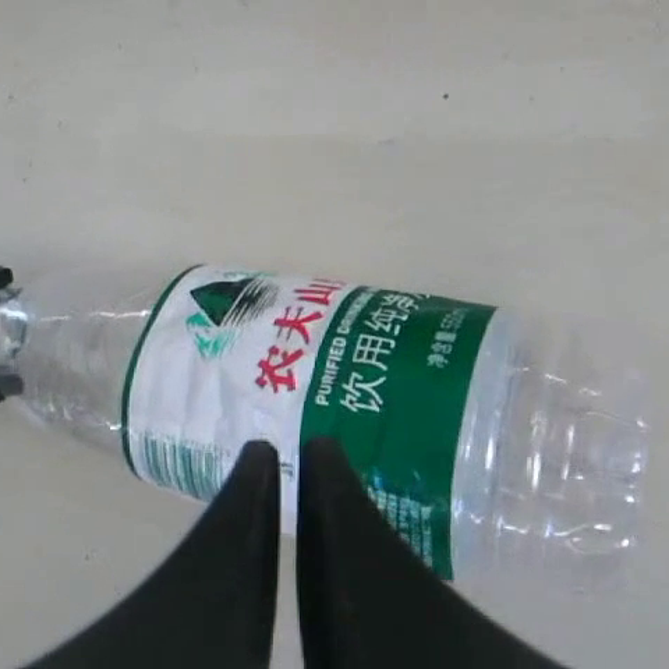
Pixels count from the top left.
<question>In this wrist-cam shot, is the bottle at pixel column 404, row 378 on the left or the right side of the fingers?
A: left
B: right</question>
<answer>B</answer>
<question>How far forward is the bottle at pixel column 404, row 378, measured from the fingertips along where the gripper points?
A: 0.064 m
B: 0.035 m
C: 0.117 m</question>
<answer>B</answer>
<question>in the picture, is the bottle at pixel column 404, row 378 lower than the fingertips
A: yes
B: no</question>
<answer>B</answer>
